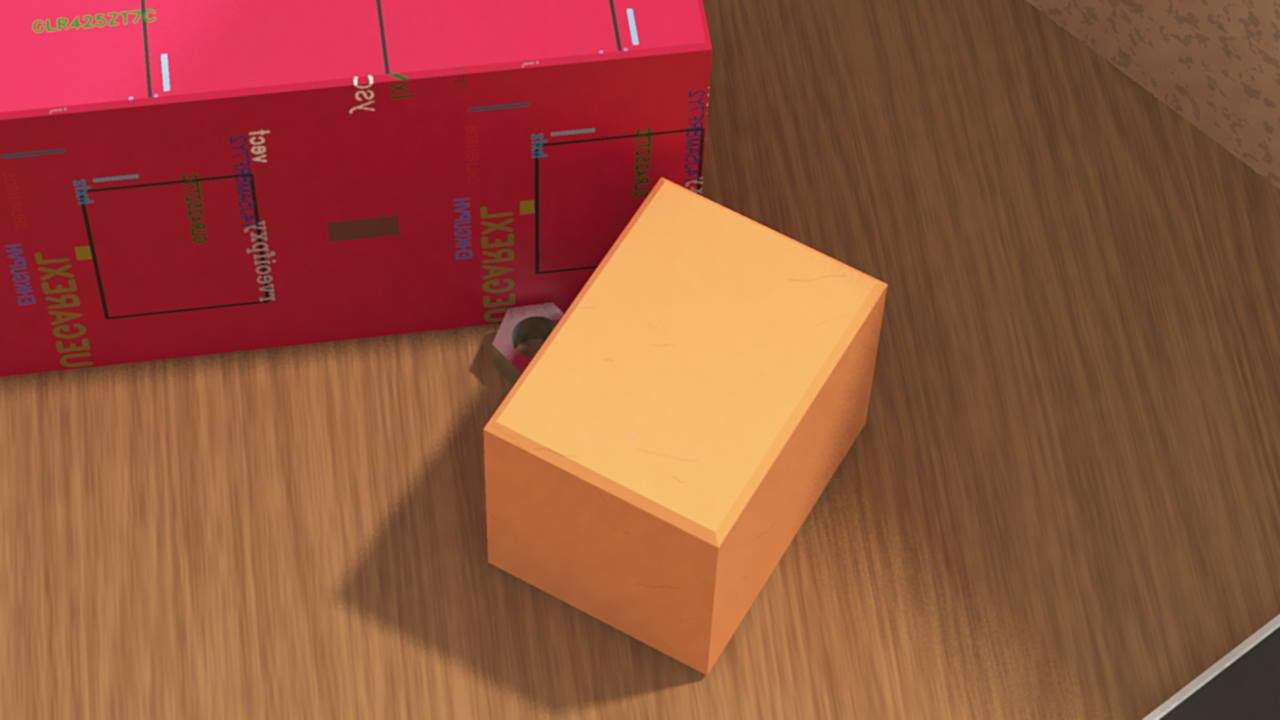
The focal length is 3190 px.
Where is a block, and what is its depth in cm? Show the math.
Pixel: (681, 423)
Endpoints: (564, 601), (792, 239)
Size in the image = √((792 - 564)² + (601 - 239)²) = 428 px
Actual size ≈ 6.7 cm
Depth = focal length × actual size / size in the image = 3190 × 6.7 / 428 = 49.9 cm
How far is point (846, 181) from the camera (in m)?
0.549
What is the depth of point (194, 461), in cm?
51.6
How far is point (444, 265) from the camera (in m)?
0.514
